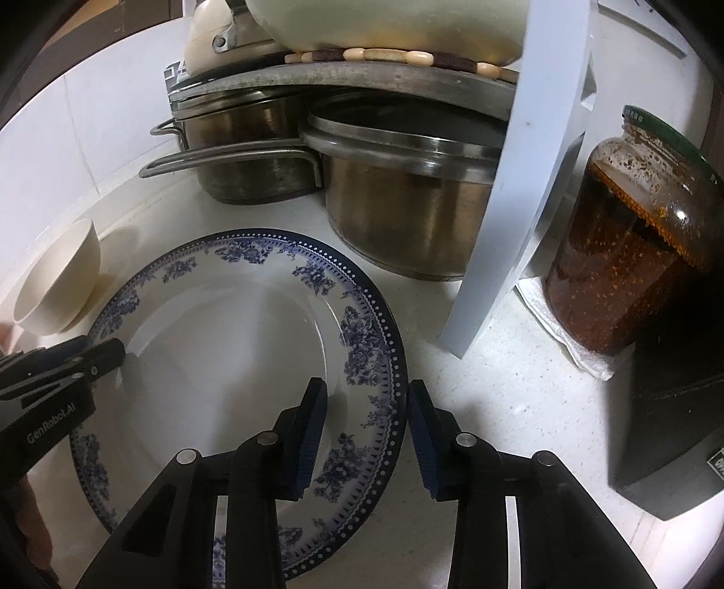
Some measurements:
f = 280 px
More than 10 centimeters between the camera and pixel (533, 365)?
yes

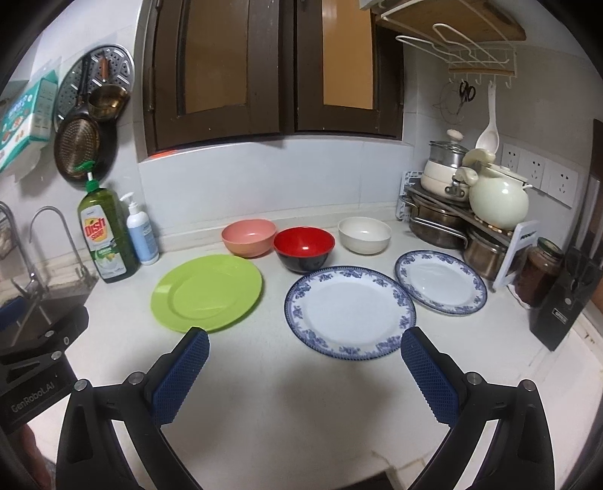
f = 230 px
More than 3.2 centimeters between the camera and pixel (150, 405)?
yes

